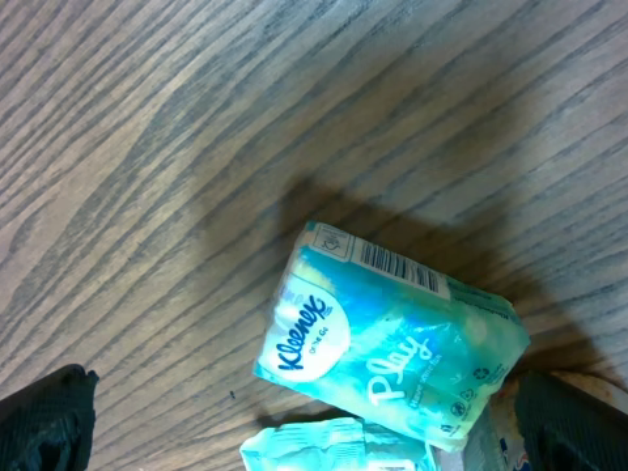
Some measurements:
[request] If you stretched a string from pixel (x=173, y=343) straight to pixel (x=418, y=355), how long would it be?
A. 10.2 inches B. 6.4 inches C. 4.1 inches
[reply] C
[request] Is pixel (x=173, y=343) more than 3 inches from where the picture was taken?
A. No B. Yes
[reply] B
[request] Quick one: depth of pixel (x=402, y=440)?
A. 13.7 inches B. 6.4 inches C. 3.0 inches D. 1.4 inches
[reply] B
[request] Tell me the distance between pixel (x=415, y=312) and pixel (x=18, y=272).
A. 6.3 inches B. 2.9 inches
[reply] A
